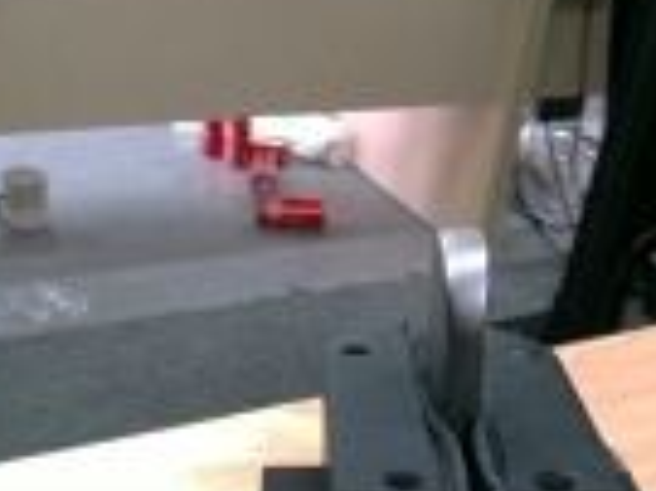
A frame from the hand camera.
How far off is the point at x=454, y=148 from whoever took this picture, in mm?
Around 2170 millimetres.
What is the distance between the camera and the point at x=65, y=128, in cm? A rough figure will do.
The camera is 161 centimetres from the point at x=65, y=128.
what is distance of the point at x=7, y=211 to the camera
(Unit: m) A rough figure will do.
It's roughly 2.02 metres from the lens.
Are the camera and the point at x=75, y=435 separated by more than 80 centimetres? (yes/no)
Yes
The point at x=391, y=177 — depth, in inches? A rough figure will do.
It's about 94 inches away.
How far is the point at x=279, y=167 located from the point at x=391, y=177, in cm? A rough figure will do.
Around 25 centimetres, point to point.
